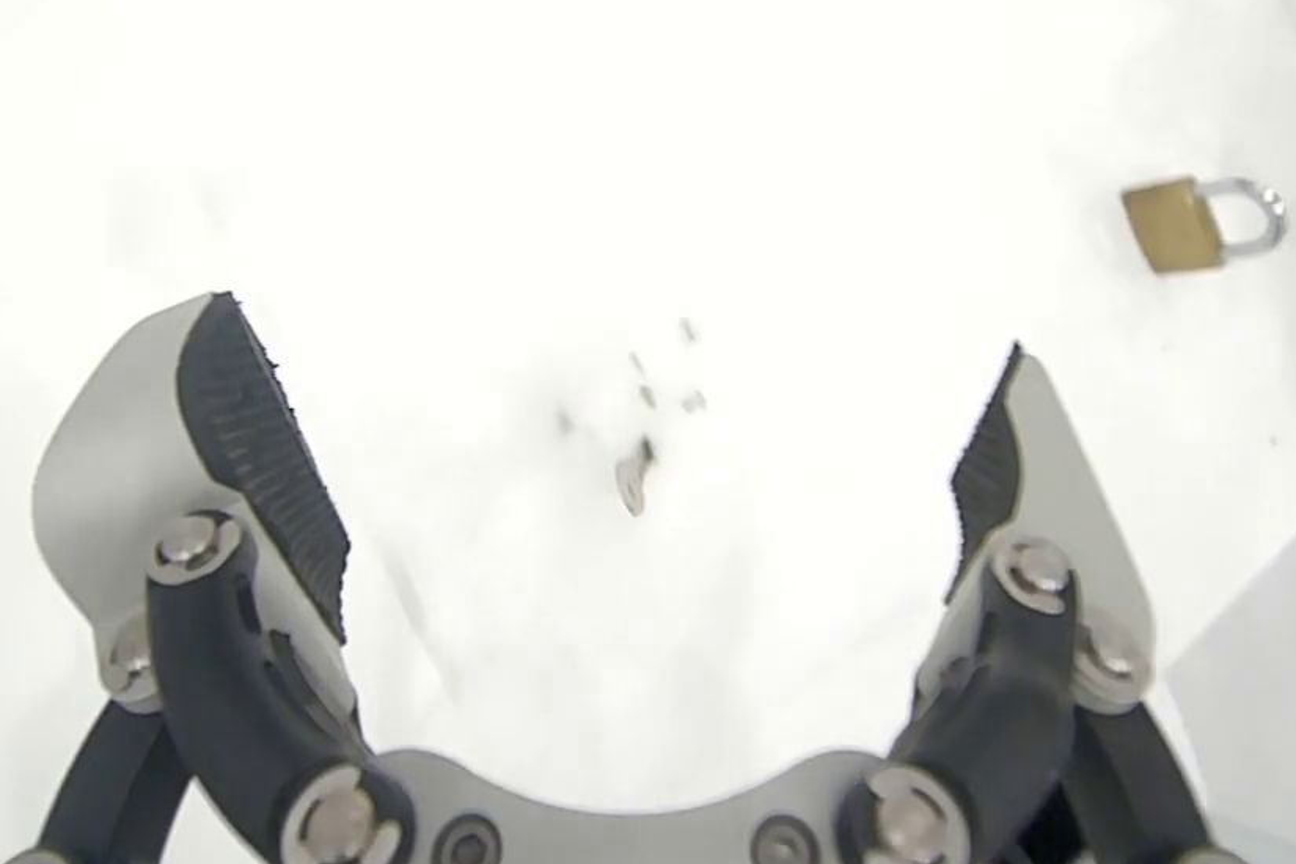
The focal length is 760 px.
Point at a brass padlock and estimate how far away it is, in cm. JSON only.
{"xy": [1175, 222], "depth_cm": 33.3}
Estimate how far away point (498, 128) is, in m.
0.257
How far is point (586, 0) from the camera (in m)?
0.269
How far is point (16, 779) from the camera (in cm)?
20.5
